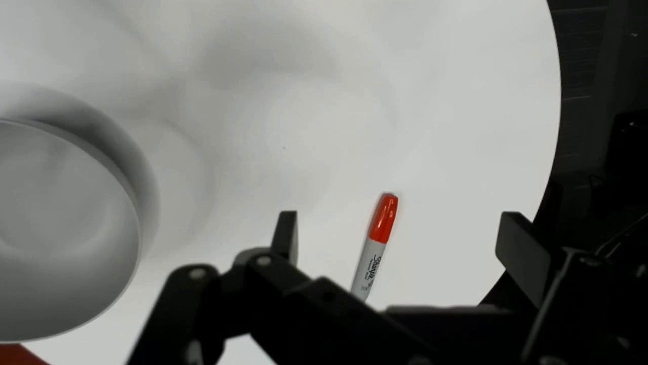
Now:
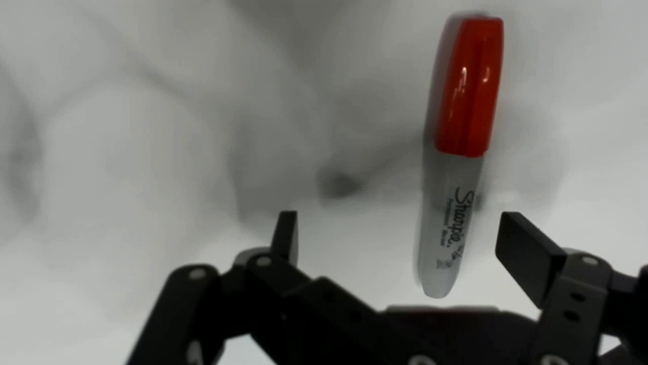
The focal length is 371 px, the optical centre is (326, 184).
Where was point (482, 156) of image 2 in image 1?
[385, 244]
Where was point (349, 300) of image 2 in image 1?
on the gripper
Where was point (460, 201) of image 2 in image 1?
[375, 260]
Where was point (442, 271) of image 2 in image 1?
[363, 291]
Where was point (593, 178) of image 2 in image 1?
[424, 259]
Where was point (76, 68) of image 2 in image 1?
[243, 184]
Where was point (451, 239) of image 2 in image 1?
[369, 276]
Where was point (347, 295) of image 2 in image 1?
on the gripper
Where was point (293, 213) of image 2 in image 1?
on the gripper
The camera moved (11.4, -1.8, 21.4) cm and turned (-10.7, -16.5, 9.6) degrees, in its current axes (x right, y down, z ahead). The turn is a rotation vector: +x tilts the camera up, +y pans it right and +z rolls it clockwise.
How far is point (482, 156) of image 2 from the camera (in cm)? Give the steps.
In image 1: (385, 244)
Lens distortion: small
With the camera's turn undone = (385, 244) rotated by (10.7, 16.5, -9.6) degrees = (506, 155)
Disparity in x = 506 - 482 = 24 px
Pixels from centre = 506 - 326 = 180 px
Depth = (focal length * move right - pixels from centre * move ahead) / disparity = (371 * 11.4 - 180 * 21.4) / 24 = (4229.4 - 3852) / 24 = 377.4 / 24 = 15.7 cm
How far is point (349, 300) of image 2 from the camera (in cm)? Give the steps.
In image 1: it moves with the camera, so can't triangulate
Depth ~ 9.1 cm
